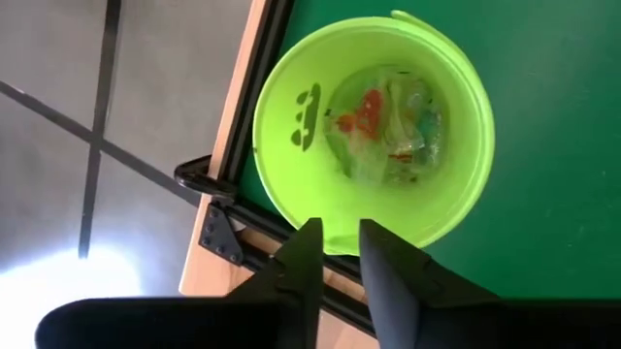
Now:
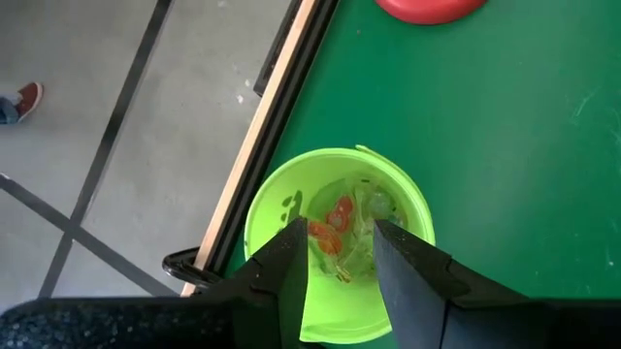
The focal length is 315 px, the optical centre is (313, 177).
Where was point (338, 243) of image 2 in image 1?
[366, 147]
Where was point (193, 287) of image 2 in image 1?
[210, 197]
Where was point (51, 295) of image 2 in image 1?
[94, 201]
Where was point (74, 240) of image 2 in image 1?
[101, 152]
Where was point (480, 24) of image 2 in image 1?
out of view
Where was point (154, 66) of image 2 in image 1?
out of view
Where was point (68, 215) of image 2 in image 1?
[89, 127]
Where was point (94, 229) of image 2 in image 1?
[118, 140]
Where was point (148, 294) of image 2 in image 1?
[180, 198]
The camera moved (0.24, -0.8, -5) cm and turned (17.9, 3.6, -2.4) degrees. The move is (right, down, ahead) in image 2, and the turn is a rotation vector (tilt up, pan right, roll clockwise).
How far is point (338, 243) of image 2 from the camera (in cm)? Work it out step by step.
In image 1: (366, 147)
Lens distortion: small
Corrected for the turn = (366, 147) rotated by (-17.9, -3.6, 2.4) degrees = (346, 248)
Disparity in x = 346 − 338 = 8 px, too small to triangulate
Depth by eye ≈ 33.0 cm
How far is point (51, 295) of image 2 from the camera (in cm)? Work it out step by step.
In image 1: (94, 201)
Lens distortion: small
Corrected for the turn = (94, 201) rotated by (-17.9, -3.6, 2.4) degrees = (42, 299)
Disparity in x = 42 − 51 = -9 px, too small to triangulate
Depth by eye ≈ 153.4 cm
